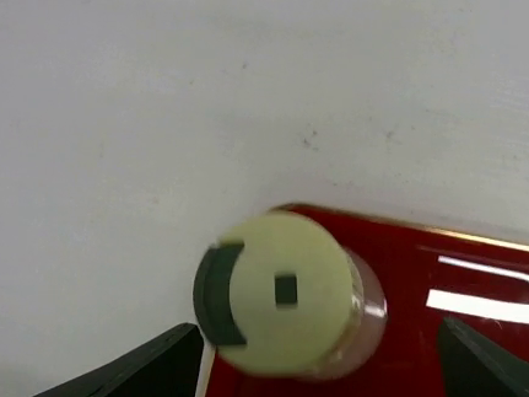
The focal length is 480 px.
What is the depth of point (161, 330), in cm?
25.3
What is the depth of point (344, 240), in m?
0.24
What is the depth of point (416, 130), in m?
0.25
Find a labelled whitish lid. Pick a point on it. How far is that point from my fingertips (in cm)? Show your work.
Where the fingertips would meet: pixel (318, 332), depth ≈ 14.9 cm
Labelled whitish lid: pixel (274, 284), depth ≈ 13.7 cm
Ahead = object depth - fingertip depth = 13.7 - 14.9 = -1.2 cm
Right of the fingertips ≈ -1.2 cm
Down from the fingertips ≈ -1.5 cm
Straight-line distance = sqrt(ahead^2 + right^2 + down^2) = sqrt((-1.2)^2 + (-1.2)^2 + (-1.5)^2) = 2.3 cm
